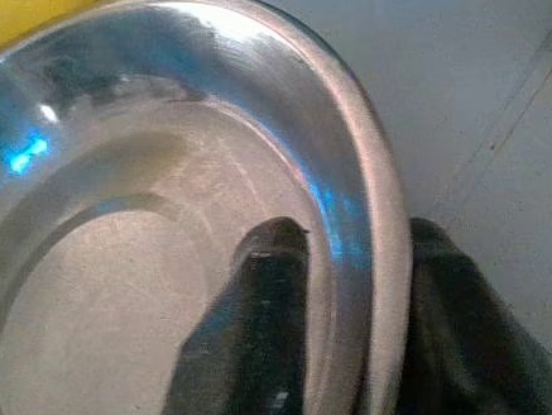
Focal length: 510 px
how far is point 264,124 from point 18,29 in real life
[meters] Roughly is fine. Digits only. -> 0.08
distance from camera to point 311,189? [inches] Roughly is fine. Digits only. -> 5
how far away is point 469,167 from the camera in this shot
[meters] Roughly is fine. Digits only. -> 0.11
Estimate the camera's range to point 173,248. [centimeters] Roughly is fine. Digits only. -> 14
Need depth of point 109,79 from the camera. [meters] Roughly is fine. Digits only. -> 0.15
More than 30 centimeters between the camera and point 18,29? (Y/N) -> N.
